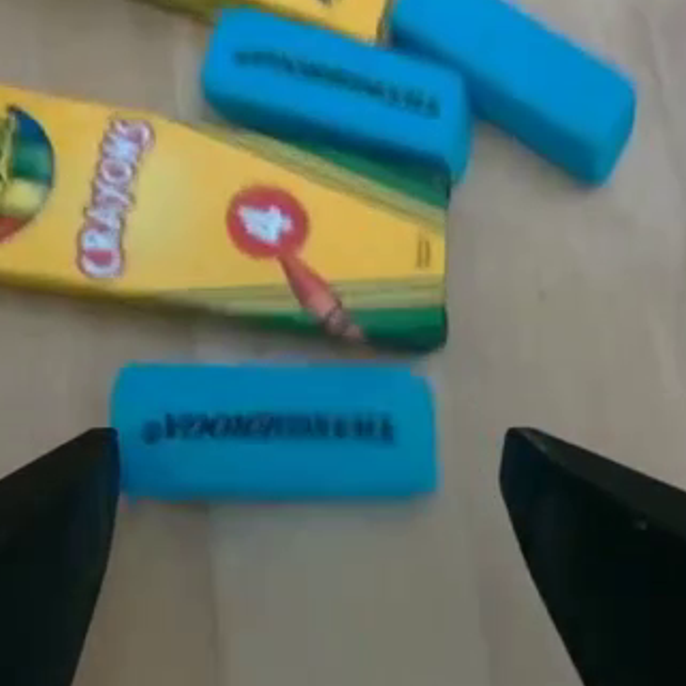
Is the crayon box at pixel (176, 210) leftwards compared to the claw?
Yes
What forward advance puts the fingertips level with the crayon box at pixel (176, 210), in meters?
The crayon box at pixel (176, 210) is 0.030m ahead.
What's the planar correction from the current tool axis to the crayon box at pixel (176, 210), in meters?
Move the gripper 0.023m to the left and 0.033m up.
